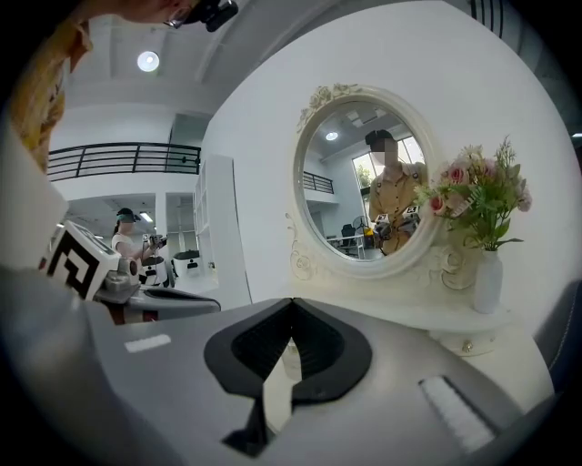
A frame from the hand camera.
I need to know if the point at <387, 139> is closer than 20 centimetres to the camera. no
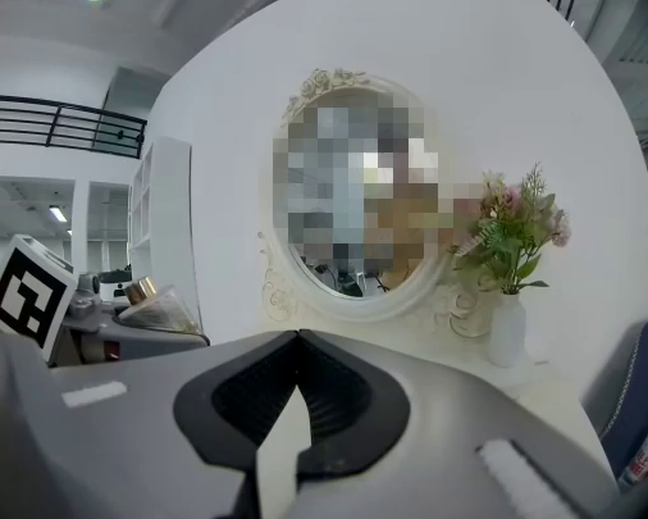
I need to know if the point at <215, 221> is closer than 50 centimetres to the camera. no
